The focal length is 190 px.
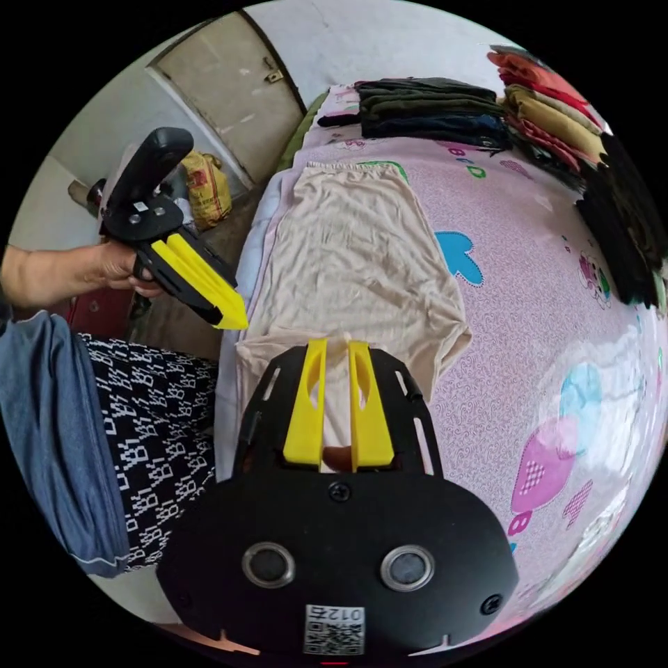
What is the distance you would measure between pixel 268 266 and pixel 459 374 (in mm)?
345

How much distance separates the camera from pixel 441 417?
21.7 centimetres

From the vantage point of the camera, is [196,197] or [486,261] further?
[196,197]

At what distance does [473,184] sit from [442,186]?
0.087 m

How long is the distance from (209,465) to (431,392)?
38.0cm

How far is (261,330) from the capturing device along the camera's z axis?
0.938ft

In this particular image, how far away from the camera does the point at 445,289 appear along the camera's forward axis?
9.36 inches

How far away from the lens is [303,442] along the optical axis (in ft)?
0.205

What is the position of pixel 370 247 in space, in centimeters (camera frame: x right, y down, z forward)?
(5.2, -13.9, 28.0)

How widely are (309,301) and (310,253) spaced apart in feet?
0.289

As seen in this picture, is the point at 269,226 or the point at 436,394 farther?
the point at 269,226

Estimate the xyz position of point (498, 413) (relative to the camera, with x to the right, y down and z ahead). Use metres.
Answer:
(0.219, 0.102, 0.198)

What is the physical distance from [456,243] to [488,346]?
0.175 metres

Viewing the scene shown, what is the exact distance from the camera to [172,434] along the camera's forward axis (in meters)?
0.234

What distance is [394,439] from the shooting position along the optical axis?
0.208 ft

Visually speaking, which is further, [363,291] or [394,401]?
[363,291]

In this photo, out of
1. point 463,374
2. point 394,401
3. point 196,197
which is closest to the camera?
point 394,401

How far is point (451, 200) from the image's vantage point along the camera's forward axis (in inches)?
11.46

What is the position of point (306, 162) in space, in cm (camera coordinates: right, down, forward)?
(-8.4, -48.5, 40.7)

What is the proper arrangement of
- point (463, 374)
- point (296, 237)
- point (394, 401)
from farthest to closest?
point (296, 237) > point (463, 374) > point (394, 401)

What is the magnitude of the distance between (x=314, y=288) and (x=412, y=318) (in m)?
0.149

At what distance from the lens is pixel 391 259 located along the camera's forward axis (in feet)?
0.874

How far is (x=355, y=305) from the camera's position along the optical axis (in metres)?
0.269
